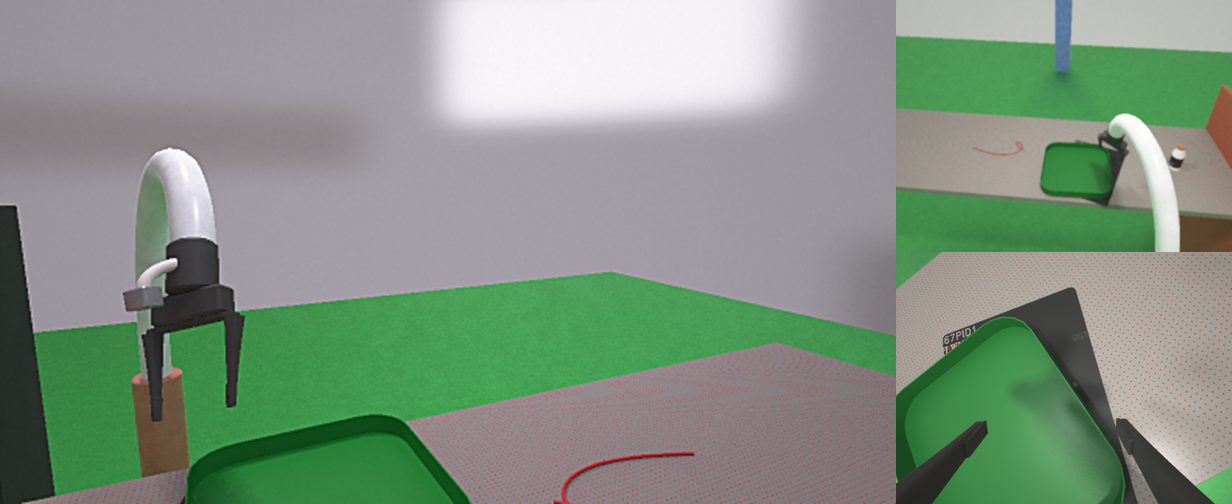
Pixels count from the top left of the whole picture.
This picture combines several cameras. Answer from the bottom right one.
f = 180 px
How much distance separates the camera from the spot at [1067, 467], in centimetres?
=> around 24.7 centimetres
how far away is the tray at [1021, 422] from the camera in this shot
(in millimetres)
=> around 274 millimetres
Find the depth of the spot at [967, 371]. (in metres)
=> around 0.314 metres
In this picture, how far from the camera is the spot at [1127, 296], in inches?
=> around 10.7 inches
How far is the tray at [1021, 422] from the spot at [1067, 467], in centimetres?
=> around 9.2 centimetres
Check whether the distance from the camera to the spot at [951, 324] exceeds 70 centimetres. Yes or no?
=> no
